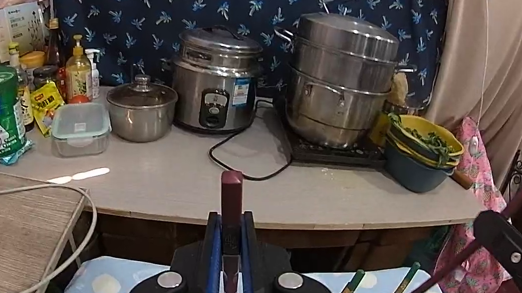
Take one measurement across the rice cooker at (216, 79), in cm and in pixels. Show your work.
Physical size ≈ 21.8 cm
Edges: (173, 76), (256, 82)
Size in the image = √((256 - 173)² + (82 - 76)²) = 83 px
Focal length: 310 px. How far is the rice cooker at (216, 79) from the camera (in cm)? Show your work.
Depth = focal length · physical size / size in the image = 310 · 21.8 / 83 = 81.4 cm
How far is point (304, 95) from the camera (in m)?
0.743
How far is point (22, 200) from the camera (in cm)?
46.7
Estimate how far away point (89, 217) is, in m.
0.584
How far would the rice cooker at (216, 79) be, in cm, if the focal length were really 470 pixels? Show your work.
Depth = focal length · physical size / size in the image = 470 · 21.8 / 83 = 123.4 cm
